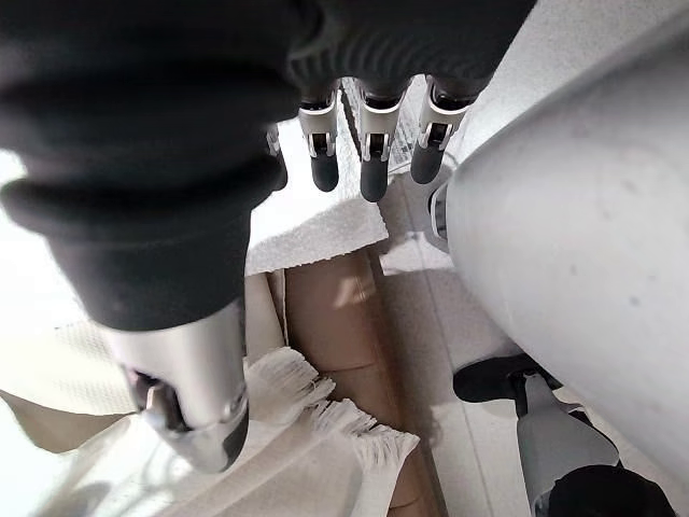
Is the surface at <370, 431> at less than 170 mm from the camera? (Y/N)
N.
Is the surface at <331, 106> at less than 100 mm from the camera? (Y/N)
N.
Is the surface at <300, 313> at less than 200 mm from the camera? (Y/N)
N.
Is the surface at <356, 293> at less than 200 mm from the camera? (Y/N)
N.
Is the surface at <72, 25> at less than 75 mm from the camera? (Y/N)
Y.
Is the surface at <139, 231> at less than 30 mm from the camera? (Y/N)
N.
